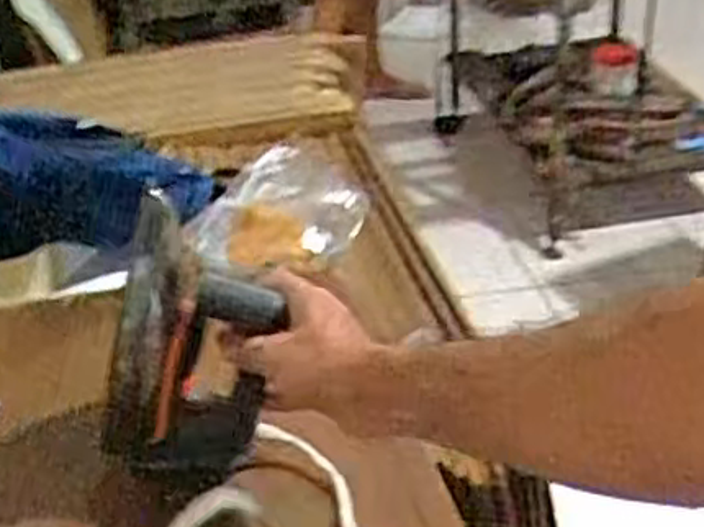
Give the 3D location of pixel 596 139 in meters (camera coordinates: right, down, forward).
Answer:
(0.566, -0.289, 2.545)

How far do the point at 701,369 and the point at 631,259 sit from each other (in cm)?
223.9

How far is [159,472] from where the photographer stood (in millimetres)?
753

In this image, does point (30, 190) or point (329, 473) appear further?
point (30, 190)

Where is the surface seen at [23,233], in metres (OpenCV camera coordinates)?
(-0.306, -0.028, 0.965)

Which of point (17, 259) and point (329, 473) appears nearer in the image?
point (329, 473)

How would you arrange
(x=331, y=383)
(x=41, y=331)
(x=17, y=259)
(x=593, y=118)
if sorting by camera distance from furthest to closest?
(x=593, y=118)
(x=17, y=259)
(x=41, y=331)
(x=331, y=383)

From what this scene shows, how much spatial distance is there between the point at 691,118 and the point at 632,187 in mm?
239

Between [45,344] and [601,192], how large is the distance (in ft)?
6.32

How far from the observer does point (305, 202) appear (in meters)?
1.01

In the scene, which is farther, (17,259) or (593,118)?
(593,118)

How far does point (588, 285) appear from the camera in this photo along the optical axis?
2503 millimetres

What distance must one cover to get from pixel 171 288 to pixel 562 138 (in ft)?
6.27

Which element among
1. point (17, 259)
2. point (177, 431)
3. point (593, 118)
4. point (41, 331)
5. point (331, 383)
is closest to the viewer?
point (331, 383)

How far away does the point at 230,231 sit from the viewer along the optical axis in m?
1.02

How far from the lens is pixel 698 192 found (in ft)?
8.79

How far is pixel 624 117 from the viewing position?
2566 millimetres

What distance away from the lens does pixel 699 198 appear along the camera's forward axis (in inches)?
105.98

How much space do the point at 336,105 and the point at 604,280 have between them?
1310 mm

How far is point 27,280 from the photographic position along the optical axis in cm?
97.6

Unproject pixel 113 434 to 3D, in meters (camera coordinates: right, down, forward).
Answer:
(-0.169, 0.122, 0.745)

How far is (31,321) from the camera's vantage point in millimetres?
891

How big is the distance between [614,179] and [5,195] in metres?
1.86
